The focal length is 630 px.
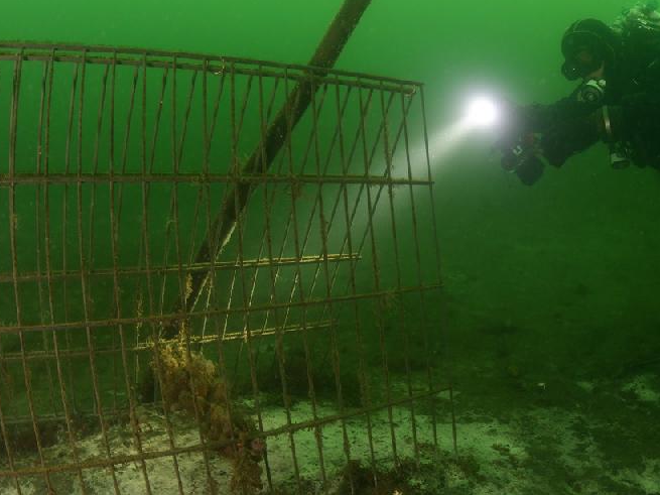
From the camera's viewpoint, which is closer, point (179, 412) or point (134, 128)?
point (179, 412)

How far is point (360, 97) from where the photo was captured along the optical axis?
10.1 feet

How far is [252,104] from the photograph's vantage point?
1723cm

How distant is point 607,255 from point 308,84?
19.7 ft

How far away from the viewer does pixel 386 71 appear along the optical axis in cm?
3407

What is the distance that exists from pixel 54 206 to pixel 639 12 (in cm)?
971

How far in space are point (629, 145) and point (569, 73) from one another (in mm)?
770

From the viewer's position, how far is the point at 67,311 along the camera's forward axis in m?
3.02

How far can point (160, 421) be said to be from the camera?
4.02 meters

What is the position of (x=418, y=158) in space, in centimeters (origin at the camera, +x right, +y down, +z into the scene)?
(211, -209, 1447)

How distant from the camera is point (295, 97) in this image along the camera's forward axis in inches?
135

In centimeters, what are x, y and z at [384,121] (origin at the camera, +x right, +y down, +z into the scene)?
(26, -60, 293)

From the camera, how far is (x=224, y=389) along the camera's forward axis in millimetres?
3266

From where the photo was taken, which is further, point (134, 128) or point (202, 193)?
point (134, 128)

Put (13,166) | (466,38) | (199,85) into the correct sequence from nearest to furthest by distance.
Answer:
1. (13,166)
2. (199,85)
3. (466,38)

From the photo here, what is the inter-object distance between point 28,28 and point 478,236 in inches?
2045

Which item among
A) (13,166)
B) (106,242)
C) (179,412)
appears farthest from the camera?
(106,242)

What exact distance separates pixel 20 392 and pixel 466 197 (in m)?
8.38

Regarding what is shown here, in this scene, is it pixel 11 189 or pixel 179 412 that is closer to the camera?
pixel 11 189

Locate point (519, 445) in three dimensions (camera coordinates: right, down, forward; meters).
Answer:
(1.17, 1.21, 3.78)

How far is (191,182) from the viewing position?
9.43 ft

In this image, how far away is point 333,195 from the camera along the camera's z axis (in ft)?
40.2

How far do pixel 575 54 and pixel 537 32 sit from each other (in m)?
43.3
